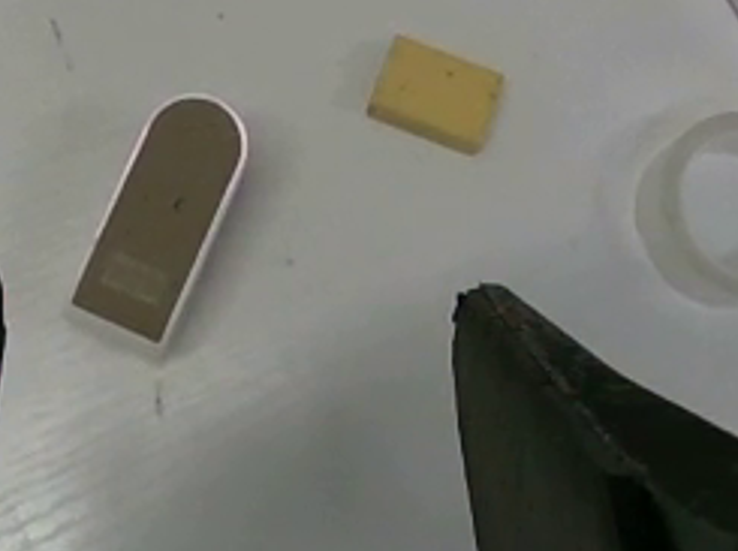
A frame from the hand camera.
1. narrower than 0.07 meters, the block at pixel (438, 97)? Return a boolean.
True
